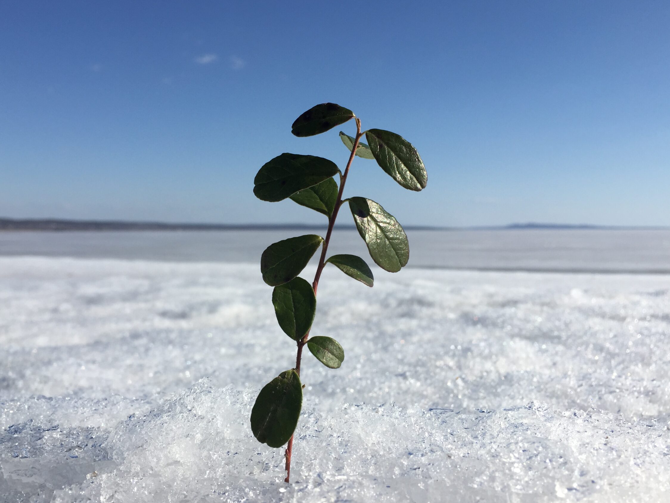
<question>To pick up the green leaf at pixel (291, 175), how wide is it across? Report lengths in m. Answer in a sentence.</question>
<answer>A gripper closing on the green leaf at pixel (291, 175) needs an opening of about 0.010 m.</answer>
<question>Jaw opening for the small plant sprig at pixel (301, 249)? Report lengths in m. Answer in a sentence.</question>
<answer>For the small plant sprig at pixel (301, 249), the width is 0.041 m.</answer>
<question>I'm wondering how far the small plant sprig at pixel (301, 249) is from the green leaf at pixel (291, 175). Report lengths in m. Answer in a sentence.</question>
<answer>The distance of the green leaf at pixel (291, 175) from the small plant sprig at pixel (301, 249) is about 0.019 m.</answer>
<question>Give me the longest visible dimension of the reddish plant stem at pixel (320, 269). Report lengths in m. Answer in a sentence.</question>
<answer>Measured along its longest side, the reddish plant stem at pixel (320, 269) is about 0.097 m.</answer>
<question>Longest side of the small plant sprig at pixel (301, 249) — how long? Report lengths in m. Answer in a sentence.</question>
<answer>The longest side of the small plant sprig at pixel (301, 249) is approximately 0.091 m.</answer>
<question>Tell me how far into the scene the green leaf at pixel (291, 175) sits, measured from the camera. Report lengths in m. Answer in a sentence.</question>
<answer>In camera coordinates, the green leaf at pixel (291, 175) has a depth of 0.128 m.</answer>
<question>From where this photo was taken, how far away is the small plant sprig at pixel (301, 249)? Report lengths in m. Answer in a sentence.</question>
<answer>The small plant sprig at pixel (301, 249) has a depth from the camera of 0.131 m.</answer>
